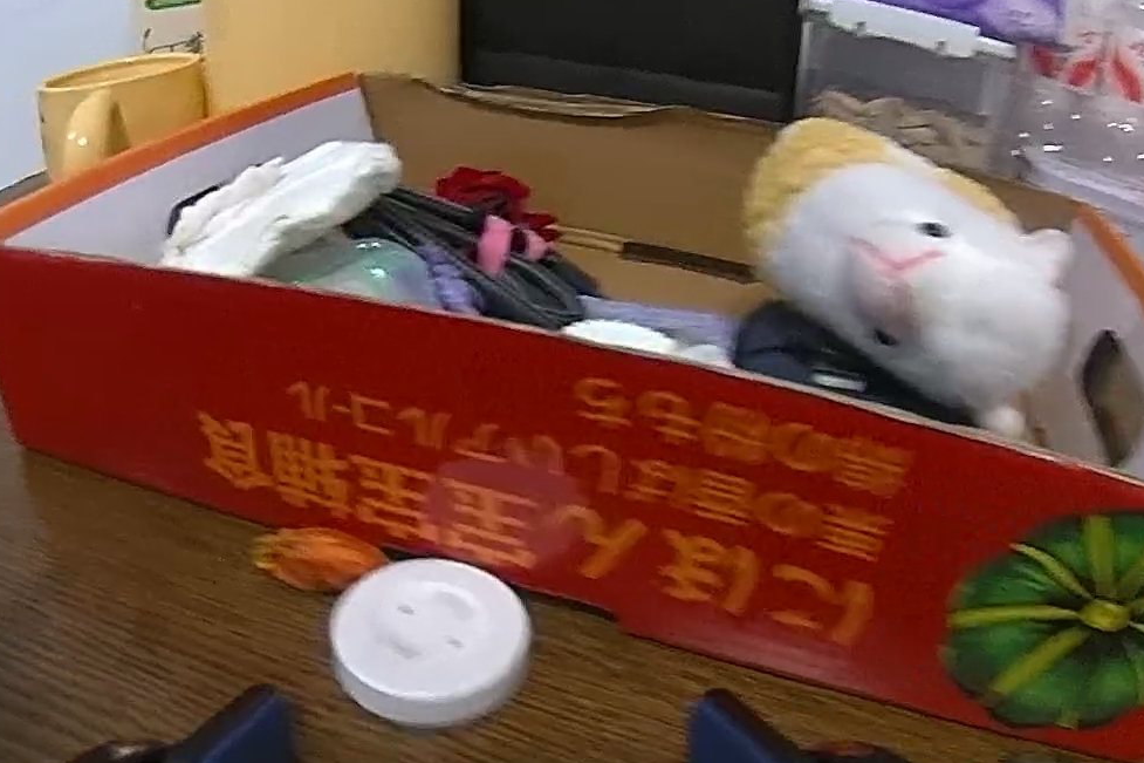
If a spotlight sweeping sideways lit the small orange wrapped candy @ (x=317, y=558) first and then the plush alpaca @ (x=913, y=250), which way was it moving, left or right?
a. right
b. left
Answer:
a
If the image is cropped to the columns between its left edge and the small orange wrapped candy @ (x=317, y=558)'s center, is the plush alpaca @ (x=913, y=250)'s center inside the crop?
a. no
b. yes
Answer:
a
